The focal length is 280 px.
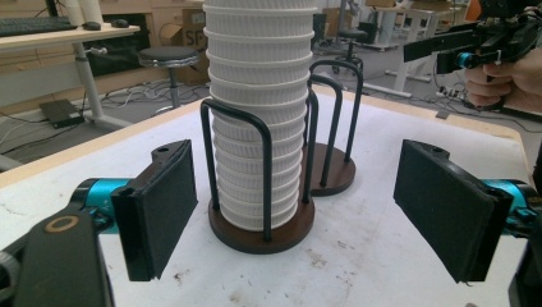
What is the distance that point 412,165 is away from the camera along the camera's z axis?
0.094 m

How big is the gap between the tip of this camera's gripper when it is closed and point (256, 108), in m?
0.088

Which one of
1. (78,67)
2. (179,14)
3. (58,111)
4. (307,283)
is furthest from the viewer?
(179,14)

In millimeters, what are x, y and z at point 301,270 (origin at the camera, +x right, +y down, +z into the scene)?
(25, 98, 232)

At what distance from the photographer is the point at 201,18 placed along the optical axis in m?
2.413

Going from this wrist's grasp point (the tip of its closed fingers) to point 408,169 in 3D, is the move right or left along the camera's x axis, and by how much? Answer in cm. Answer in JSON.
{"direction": "right", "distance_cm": 3.8}

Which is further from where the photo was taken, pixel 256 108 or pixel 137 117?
pixel 137 117

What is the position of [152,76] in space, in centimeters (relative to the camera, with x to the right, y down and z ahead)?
(-116.8, -76.3, 272.6)

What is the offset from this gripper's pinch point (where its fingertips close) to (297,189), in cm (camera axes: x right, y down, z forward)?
(1.4, 2.6, 14.4)

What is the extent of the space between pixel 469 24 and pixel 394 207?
0.855 ft

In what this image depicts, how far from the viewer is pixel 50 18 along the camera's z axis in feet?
4.600

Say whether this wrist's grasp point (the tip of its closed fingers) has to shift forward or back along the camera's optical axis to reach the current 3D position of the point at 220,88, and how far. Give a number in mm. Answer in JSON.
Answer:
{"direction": "forward", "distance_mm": 83}

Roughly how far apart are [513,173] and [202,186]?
1.354 ft

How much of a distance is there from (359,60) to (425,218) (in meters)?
3.670

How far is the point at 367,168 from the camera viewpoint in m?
0.369

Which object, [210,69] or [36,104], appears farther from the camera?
[36,104]

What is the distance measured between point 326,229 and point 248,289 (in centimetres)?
9.7

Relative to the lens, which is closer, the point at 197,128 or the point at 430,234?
the point at 430,234

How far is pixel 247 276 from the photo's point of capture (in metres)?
0.225

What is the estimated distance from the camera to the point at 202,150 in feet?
1.298

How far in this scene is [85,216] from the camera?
0.063 m

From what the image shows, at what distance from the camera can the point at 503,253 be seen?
0.253 m

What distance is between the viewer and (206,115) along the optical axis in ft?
0.719

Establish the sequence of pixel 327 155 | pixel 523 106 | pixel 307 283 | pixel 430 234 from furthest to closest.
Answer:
pixel 523 106 → pixel 327 155 → pixel 307 283 → pixel 430 234

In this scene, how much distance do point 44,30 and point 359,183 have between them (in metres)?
1.551

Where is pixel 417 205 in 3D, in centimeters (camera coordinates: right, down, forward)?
(4.8, 1.7, 9.1)
